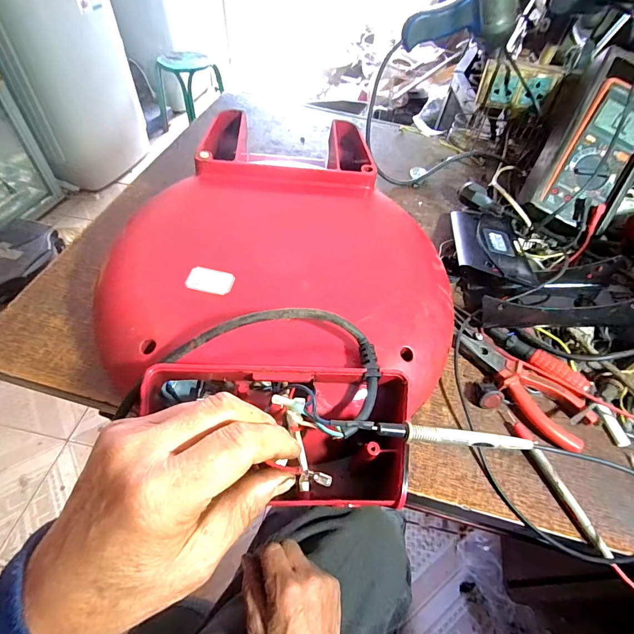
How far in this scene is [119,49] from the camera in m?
1.671

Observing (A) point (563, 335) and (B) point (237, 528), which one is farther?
(A) point (563, 335)

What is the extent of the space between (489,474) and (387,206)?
0.278 meters

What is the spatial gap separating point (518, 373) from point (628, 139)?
0.365 meters

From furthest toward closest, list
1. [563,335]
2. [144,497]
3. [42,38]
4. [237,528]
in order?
[42,38]
[563,335]
[237,528]
[144,497]

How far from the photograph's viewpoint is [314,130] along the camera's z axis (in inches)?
24.83

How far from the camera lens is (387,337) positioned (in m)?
0.296

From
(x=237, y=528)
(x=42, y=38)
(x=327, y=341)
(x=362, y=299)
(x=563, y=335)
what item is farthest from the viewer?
(x=42, y=38)

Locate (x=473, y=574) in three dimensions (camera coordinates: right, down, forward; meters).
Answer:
(0.389, 0.639, 0.911)

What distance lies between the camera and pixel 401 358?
0.291 m

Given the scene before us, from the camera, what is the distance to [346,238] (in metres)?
0.377

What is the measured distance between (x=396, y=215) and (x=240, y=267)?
182mm

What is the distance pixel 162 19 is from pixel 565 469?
2.663 metres

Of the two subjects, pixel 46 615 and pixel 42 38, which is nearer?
pixel 46 615

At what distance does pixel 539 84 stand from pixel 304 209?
0.400m

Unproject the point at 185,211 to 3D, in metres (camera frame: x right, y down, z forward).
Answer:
(-0.129, -0.103, 0.361)

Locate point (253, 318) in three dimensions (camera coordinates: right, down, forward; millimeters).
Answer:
(-44, 1, 259)

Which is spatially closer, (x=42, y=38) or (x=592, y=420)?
(x=592, y=420)

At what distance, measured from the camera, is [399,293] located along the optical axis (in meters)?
0.327

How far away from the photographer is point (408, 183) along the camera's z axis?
0.556 metres

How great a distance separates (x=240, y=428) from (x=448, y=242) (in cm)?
38.5

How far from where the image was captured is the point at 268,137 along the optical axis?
591 millimetres

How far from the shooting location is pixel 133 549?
0.499ft
